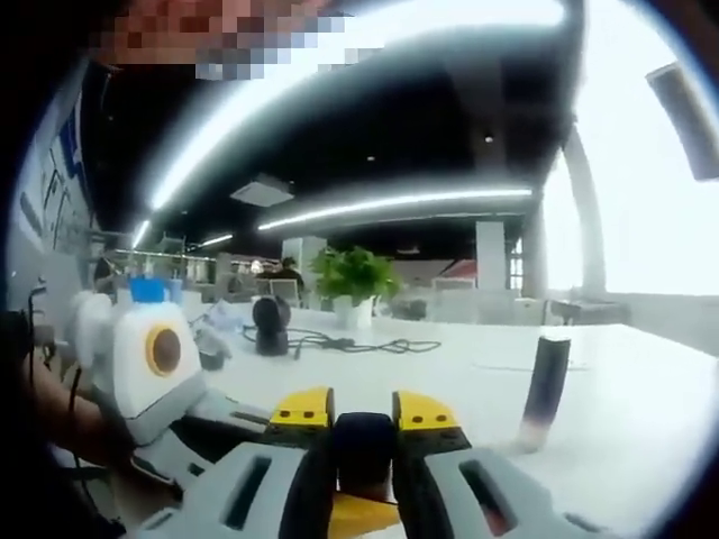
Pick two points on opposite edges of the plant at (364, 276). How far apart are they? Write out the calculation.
Actual span: about 29.2 cm
Endpoints: (320, 278), (396, 275)
Apparent span = sqrt((396 - 320)^2 + (278 - 275)^2) = 76 px
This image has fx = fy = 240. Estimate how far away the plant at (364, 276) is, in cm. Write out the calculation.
Depth = focal length * actual span / apparent span = 240 * 29.2 / 76 = 92.2 cm
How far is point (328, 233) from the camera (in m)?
5.579
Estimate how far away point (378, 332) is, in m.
0.865
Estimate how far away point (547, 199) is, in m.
3.039
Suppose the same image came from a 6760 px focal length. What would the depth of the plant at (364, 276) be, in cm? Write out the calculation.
Depth = focal length * actual span / apparent span = 6760 * 29.2 / 76 = 2597.3 cm
